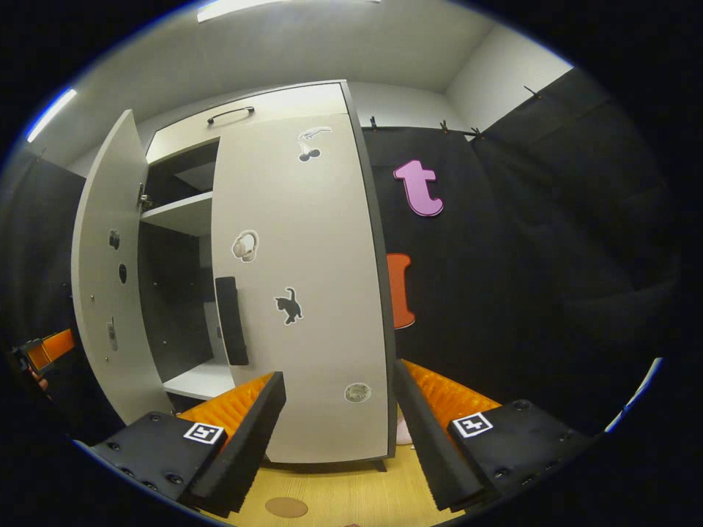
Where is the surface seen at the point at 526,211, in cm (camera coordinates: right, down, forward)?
(72.7, -24.6, 74.2)

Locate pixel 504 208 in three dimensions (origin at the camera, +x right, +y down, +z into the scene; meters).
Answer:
(0.680, -0.276, 0.843)

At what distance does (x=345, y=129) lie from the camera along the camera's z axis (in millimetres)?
374

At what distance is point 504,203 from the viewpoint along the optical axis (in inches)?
33.05

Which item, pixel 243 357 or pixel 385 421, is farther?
pixel 385 421

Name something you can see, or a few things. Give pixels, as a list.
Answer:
- wooden floor [337, 490]

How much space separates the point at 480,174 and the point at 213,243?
1.11 meters

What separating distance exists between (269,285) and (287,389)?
7.90 inches

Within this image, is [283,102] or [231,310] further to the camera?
[283,102]

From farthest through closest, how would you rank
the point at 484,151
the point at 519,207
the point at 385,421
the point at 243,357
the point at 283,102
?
the point at 484,151 > the point at 519,207 > the point at 283,102 > the point at 385,421 > the point at 243,357

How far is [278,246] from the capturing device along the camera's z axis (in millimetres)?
344

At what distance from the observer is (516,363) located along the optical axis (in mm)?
771

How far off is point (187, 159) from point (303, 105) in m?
0.31

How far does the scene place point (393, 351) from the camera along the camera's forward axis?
337 millimetres

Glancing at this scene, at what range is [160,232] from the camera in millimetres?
440

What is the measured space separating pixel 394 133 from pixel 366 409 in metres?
1.17

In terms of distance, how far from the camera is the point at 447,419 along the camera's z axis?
7.3 centimetres

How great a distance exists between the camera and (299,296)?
33.8 cm
